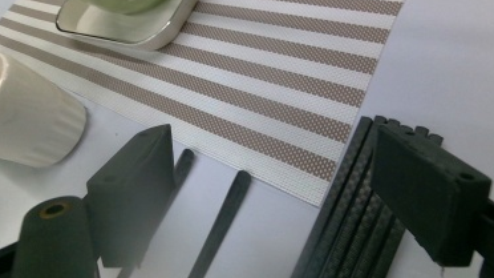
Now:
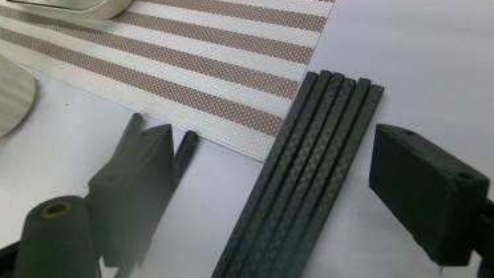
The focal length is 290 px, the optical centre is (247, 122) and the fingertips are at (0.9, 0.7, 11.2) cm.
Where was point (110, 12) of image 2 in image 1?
[157, 44]
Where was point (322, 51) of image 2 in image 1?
[374, 94]
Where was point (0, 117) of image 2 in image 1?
[53, 145]
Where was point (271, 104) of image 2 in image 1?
[324, 147]
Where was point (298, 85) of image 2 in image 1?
[351, 129]
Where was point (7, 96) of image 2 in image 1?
[58, 124]
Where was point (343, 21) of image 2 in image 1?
[395, 64]
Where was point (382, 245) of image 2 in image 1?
out of view
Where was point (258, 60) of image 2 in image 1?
[306, 99]
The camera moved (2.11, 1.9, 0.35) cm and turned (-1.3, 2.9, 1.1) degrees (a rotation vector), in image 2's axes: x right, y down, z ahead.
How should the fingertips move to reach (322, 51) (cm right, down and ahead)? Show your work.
Same point in image 1: (374, 94)
Lens distortion: small
With the camera's turn undone = (374, 94) rotated by (1.3, -2.9, -1.1) degrees = (357, 86)
Disparity in x = 357 - 322 = 35 px
Pixels from centre = 357 - 247 = 110 px
Depth = (focal length * move right - pixels from centre * move ahead) / disparity = (290 * 2.11 - 110 * 0.35) / 35 = (611.9 - 38.5) / 35 = 573.4 / 35 = 16.4 cm
Right of the camera = (x - centre x) * depth / focal length = (322 - 247) * 16.4 / 290 = 4.2 cm
Down from the camera = (y - centre y) * depth / focal length = (51 - 122) * 16.4 / 290 = -4.0 cm
Offset = (right, down, depth) - fingertips = (4.2, -4.0, 16.4) - (0.9, 0.7, 11.2) = (3.3, -4.7, 5.2) cm
Between the fingers? no
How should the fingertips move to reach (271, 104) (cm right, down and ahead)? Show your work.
Same point in image 1: (324, 147)
Lens distortion: small
With the camera's turn undone = (324, 147) rotated by (1.3, -2.9, -1.1) degrees = (309, 139)
Disparity in x = 309 - 271 = 38 px
Pixels from centre = 309 - 247 = 62 px
Depth = (focal length * move right - pixels from centre * move ahead) / disparity = (290 * 2.11 - 62 * 0.35) / 38 = (611.9 - 21.7) / 38 = 590.2 / 38 = 15.5 cm
Right of the camera = (x - centre x) * depth / focal length = (271 - 247) * 15.5 / 290 = 1.3 cm
Down from the camera = (y - centre y) * depth / focal length = (104 - 122) * 15.5 / 290 = -1.0 cm
Offset = (right, down, depth) - fingertips = (1.3, -1.0, 15.5) - (0.9, 0.7, 11.2) = (0.4, -1.7, 4.3) cm
Between the fingers? no
